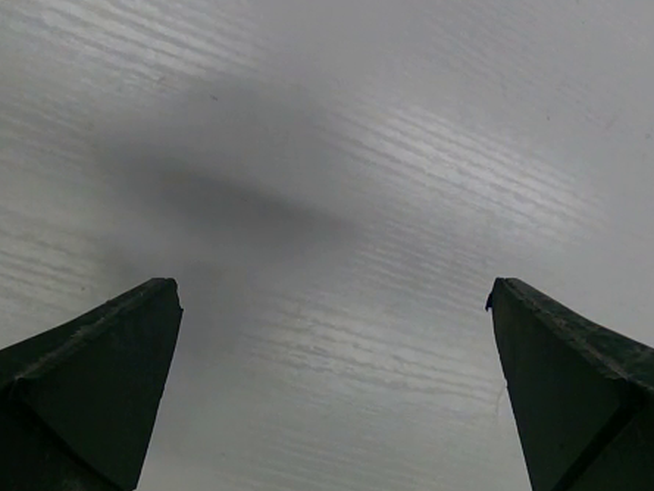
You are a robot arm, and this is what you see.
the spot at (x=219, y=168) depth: 18.5 cm.
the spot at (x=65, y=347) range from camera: 10.0 cm.
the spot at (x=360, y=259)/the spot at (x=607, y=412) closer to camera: The spot at (x=607, y=412).
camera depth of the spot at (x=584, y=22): 20.0 cm.
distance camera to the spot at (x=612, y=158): 21.5 cm.
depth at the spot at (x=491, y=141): 20.3 cm.
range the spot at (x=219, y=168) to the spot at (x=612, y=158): 14.8 cm.
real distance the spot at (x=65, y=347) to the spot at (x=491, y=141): 15.6 cm.
